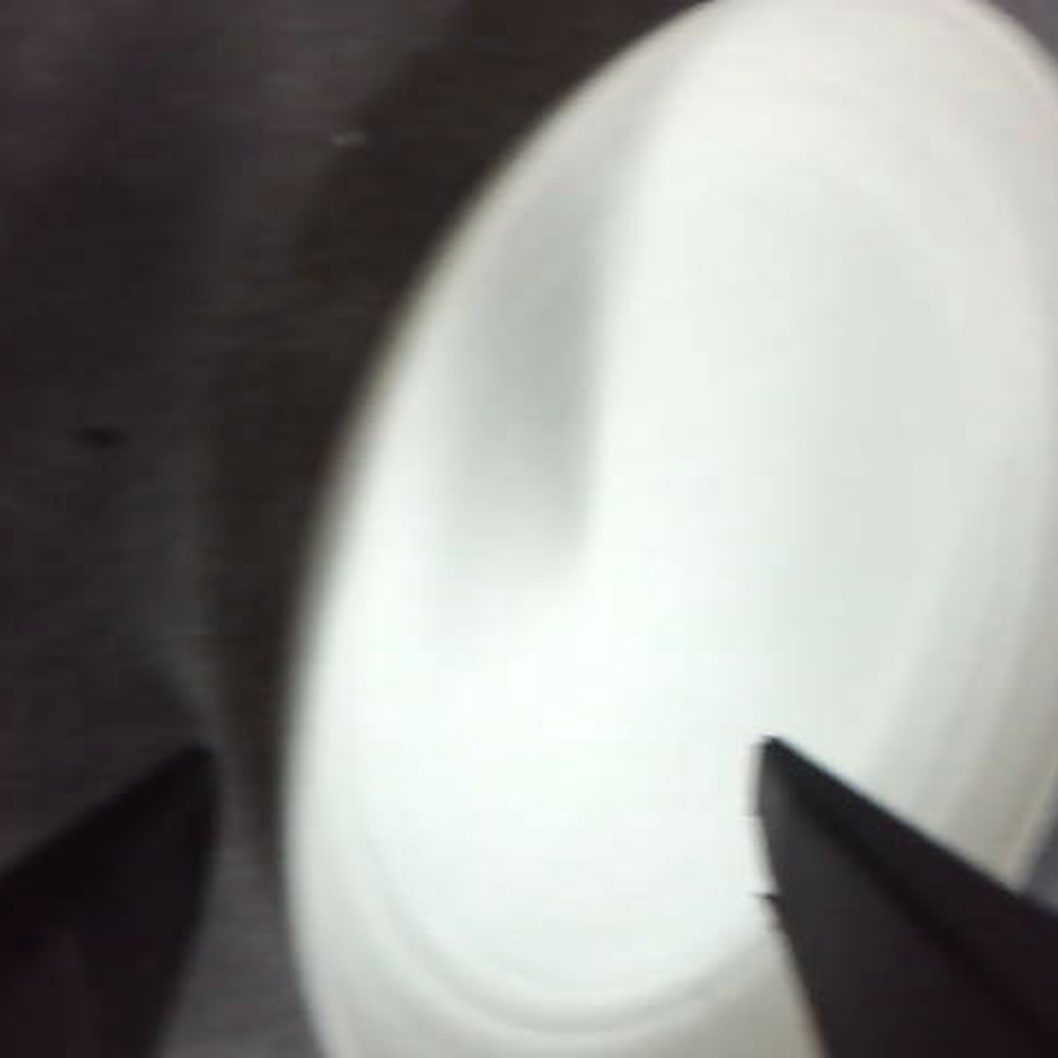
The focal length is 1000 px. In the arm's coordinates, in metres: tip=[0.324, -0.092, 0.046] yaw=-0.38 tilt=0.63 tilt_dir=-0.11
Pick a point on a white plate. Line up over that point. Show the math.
White plate: pixel (759, 488)
Going straight down, the gripper lands at: (397, 710)
Gap right in the picture ≈ 0.076 m
Gap up in the picture ≈ 0.025 m
Picture right, in the arm's axes = (cos(yaw), sin(yaw)) = (cos(-0.38), sin(-0.38)) = (0.929, -0.371)
Picture up, in the arm's axes = (-sin(yaw), cos(yaw)) = (0.371, 0.929)
Move = gap right × picture right + gap up × picture up = 0.076 × (0.929, -0.371) + 0.025 × (0.371, 0.929) = (0.080, -0.005) m
New position = tip + move = (0.324, -0.092) + (0.080, -0.005) = (0.404, -0.097) m
Length of the move = √(0.080² + (-0.005)²) = 0.080 m
Lined up before moving (within 0.02 m)? 0.080 ≥ 0.02, so no
